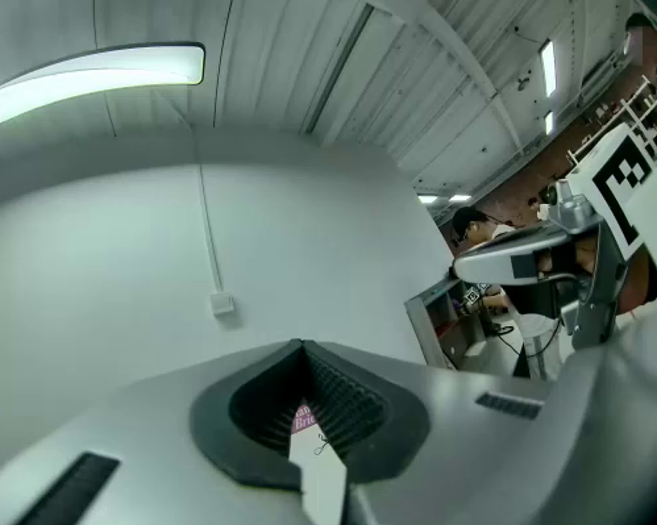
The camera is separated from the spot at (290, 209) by 43.2in.
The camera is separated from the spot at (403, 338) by 44.5in.
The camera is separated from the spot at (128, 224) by 24.9in.
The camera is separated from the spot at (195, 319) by 26.5in.
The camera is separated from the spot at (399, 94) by 56.4in.
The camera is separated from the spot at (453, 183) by 148.1in.
